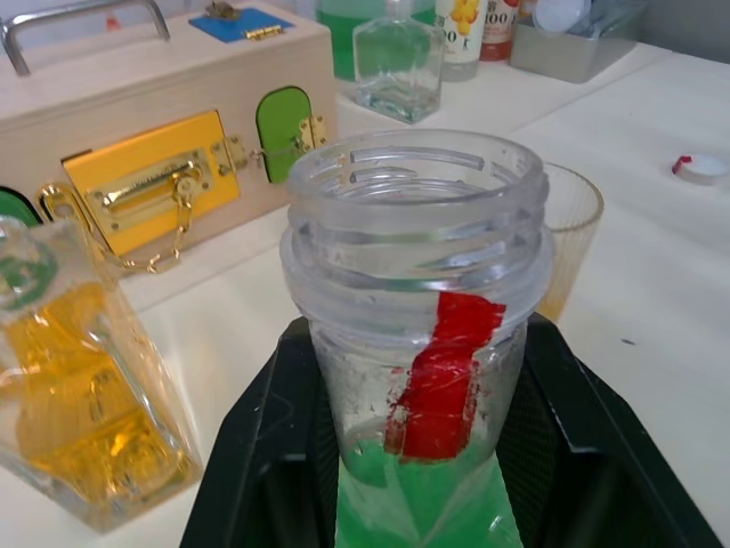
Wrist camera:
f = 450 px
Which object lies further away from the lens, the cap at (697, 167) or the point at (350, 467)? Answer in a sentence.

For the cap at (697, 167) versus the point at (350, 467), the deeper object is the cap at (697, 167).

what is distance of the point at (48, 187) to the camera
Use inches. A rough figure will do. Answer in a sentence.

The distance between the lens and the point at (48, 187) is 10 inches.

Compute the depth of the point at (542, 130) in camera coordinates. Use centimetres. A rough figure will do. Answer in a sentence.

From the lens, the point at (542, 130) is about 47 centimetres away.

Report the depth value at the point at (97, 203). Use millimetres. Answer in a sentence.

The z-distance from the camera to the point at (97, 203) is 283 millimetres.

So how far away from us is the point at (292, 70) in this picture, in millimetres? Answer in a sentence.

From where the picture was taken, the point at (292, 70) is about 323 millimetres away.

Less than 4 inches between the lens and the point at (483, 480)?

yes

